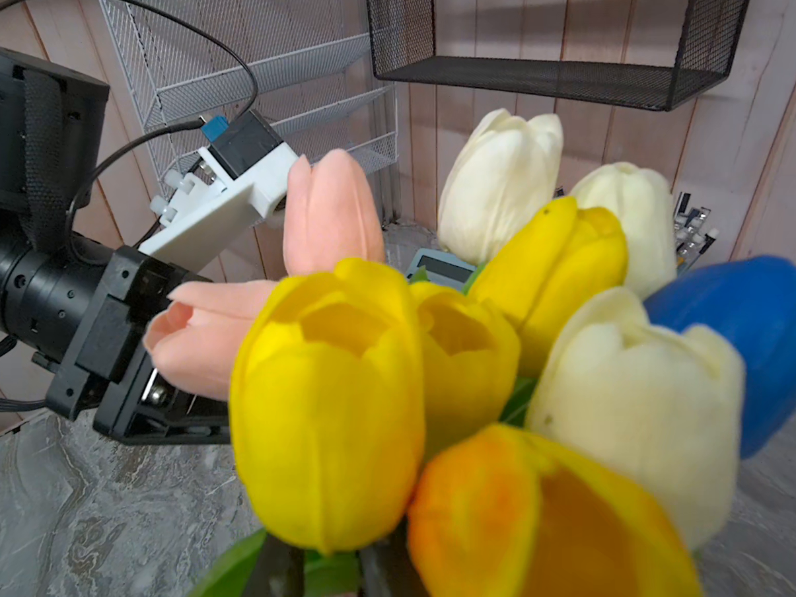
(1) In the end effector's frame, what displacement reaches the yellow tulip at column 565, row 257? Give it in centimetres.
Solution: Right by 5.1 centimetres, up by 4.5 centimetres, forward by 2.6 centimetres
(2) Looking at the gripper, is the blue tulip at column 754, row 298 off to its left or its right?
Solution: Right
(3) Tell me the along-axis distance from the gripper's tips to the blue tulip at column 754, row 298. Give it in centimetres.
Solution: 1.4 centimetres
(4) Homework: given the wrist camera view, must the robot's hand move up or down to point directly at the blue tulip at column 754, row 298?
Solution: Up
